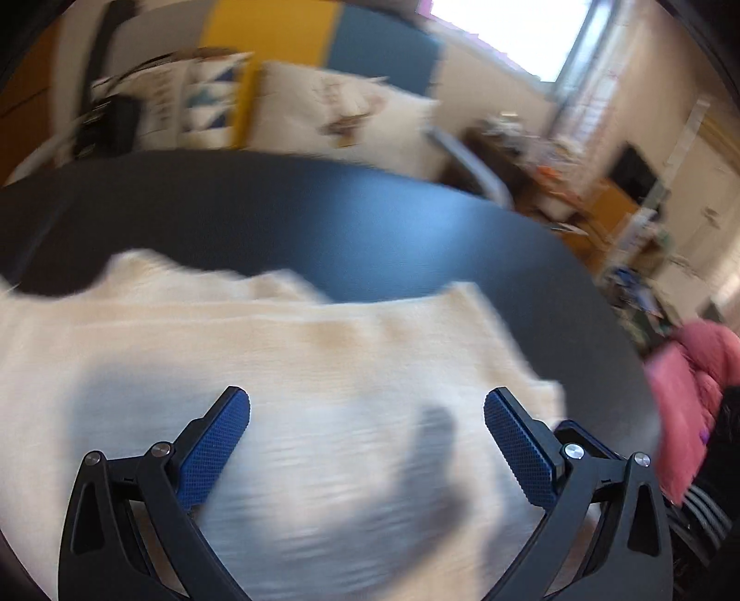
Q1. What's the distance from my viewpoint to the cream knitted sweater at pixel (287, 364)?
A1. 0.142 meters.

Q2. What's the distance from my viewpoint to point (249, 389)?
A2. 0.126 meters.

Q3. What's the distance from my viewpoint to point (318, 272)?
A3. 0.223 meters.

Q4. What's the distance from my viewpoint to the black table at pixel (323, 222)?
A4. 0.267 meters.

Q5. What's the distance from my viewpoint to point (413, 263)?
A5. 0.270 meters.

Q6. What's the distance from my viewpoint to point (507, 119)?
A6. 1.008 meters.

